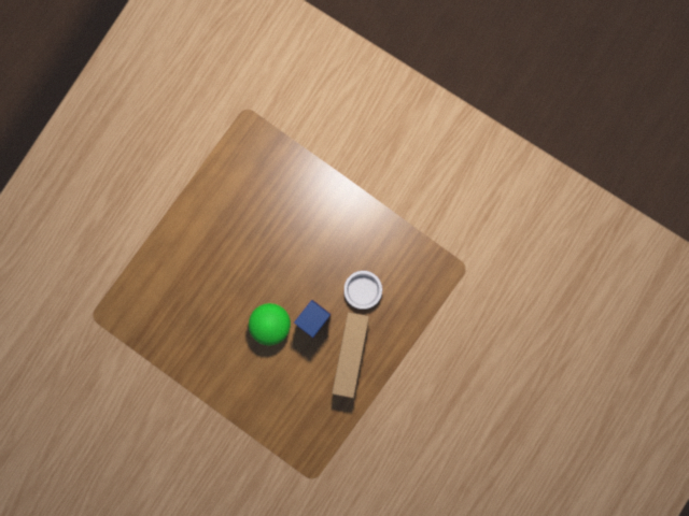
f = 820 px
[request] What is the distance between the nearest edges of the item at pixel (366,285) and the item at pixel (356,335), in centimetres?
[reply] 0.8
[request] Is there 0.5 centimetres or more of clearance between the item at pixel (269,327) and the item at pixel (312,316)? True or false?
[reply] True
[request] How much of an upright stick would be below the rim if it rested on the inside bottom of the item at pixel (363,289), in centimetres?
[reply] 1.8
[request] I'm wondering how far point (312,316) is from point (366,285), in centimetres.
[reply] 10.8
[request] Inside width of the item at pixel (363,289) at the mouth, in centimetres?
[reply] 4.4
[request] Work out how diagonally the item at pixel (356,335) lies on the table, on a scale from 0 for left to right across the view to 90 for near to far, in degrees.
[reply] 79
